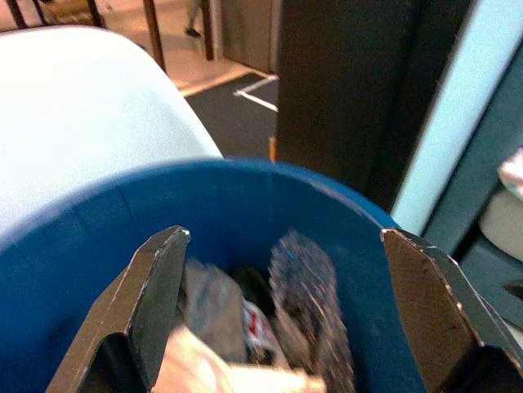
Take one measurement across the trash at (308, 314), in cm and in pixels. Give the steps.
Physical size: about 5.8 cm
Edge pixels: (274, 321), (340, 308)
Apparent size = sqrt((340 - 274)^2 + (321 - 308)^2) = 67 px
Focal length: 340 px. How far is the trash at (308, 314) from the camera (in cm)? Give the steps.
Distance from the camera = focal length * physical size / apparent size = 340 * 5.8 / 67 = 29.4 cm
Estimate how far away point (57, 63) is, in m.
0.30
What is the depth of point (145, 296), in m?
0.07
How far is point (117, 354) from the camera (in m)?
0.07
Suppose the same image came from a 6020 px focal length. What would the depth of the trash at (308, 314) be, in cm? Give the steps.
Distance from the camera = focal length * physical size / apparent size = 6020 * 5.8 / 67 = 521.1 cm
